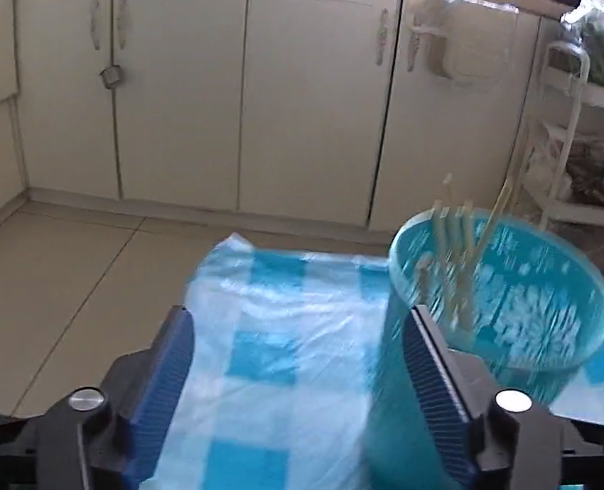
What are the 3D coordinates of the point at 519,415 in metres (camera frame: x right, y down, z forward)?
(0.041, 0.033, 0.072)

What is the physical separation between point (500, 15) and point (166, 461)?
0.955 meters

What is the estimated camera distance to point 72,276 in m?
1.037

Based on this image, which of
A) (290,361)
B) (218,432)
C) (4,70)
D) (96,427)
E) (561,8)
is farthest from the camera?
(4,70)

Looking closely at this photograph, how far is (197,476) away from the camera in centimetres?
25.4

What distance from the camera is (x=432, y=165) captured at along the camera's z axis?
111.2 cm

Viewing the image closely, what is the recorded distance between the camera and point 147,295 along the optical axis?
102.9 centimetres

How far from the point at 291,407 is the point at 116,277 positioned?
89.2 centimetres

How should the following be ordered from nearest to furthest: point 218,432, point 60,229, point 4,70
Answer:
point 218,432 → point 4,70 → point 60,229

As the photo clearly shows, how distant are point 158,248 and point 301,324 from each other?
0.901 m

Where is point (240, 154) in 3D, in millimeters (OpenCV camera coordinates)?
(-165, -241, 1146)

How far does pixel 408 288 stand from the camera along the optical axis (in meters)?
0.201

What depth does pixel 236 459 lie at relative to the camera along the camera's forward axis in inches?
10.65

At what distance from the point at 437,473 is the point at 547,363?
0.382 feet

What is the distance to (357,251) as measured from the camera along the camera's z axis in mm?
1250

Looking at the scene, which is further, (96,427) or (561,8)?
(561,8)

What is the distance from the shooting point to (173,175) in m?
1.200

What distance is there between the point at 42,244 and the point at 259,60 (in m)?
0.816

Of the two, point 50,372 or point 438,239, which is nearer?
point 438,239

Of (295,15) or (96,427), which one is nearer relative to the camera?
(96,427)

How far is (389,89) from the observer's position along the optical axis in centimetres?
101.5

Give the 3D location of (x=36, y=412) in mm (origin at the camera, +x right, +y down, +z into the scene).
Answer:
(-508, 338, 692)

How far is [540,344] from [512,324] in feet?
0.085
